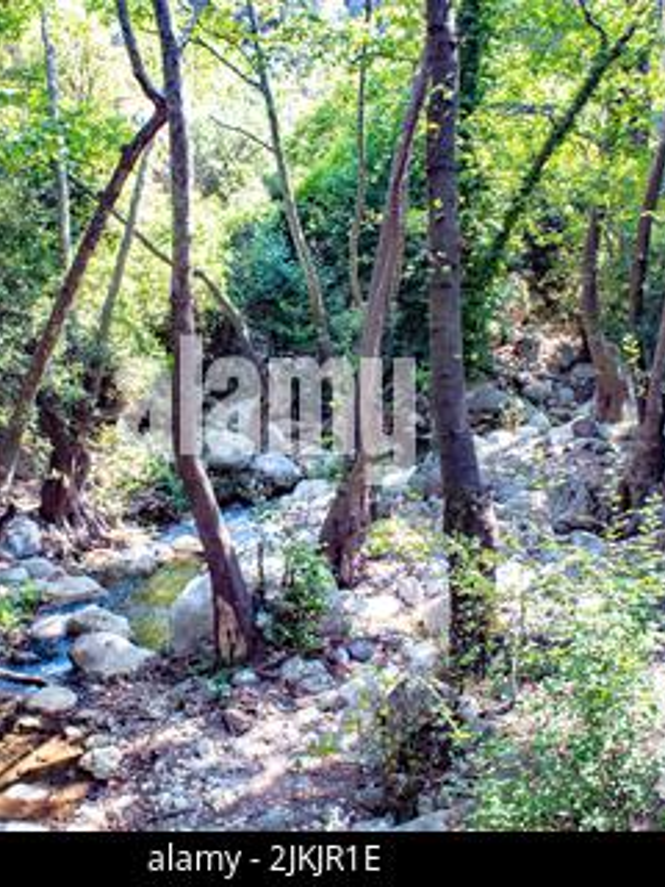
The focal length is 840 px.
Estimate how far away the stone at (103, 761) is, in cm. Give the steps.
Endpoints: (78, 763), (121, 763)
Actual span ≈ 26.6 cm
Span in pixels = 121 - 78 = 43 px
Depth = focal length * actual span / span in pixels = 840 * 26.6 / 43 = 519.6 cm
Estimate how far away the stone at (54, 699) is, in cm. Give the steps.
Endpoints: (26, 696), (77, 706)
Actual span ≈ 36.6 cm
Span in pixels = sqrt((77 - 26)^2 + (706 - 696)^2) = 52 px
Depth = focal length * actual span / span in pixels = 840 * 36.6 / 52 = 591.2 cm
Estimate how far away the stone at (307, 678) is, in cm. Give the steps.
Endpoints: (280, 676), (332, 676)
Actual span ≈ 37.8 cm
Span in pixels = 332 - 280 = 52 px
Depth = focal length * actual span / span in pixels = 840 * 37.8 / 52 = 610.6 cm
